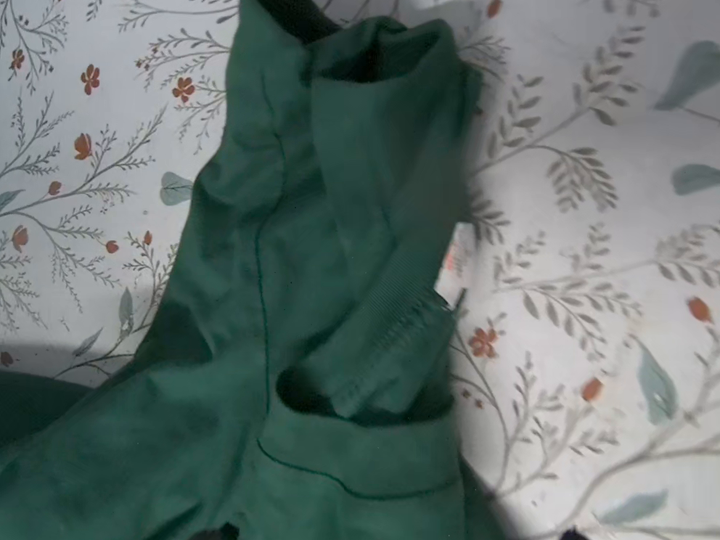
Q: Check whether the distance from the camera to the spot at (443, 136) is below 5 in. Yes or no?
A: no
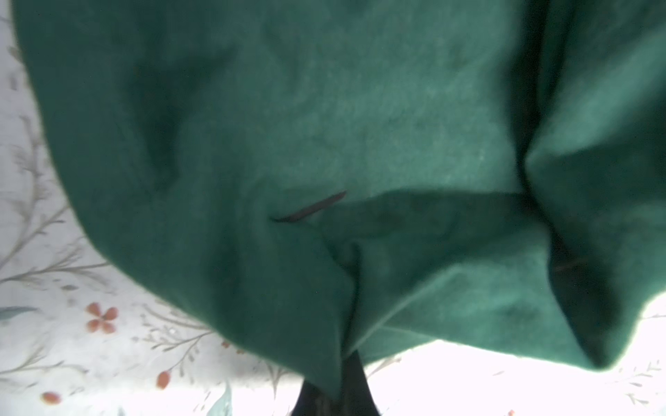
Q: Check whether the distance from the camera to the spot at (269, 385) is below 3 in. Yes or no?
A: no
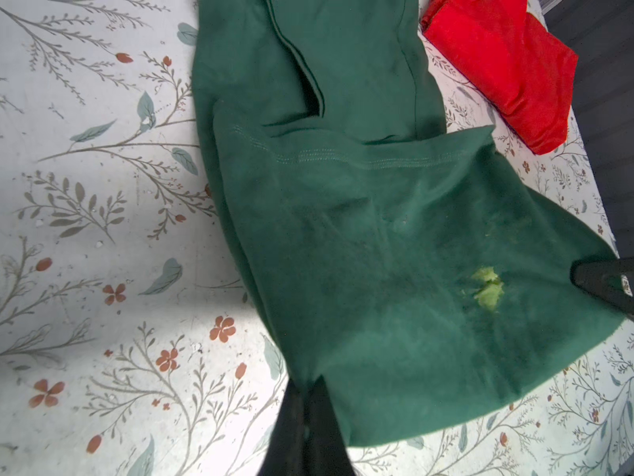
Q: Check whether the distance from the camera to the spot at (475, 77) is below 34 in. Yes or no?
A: yes
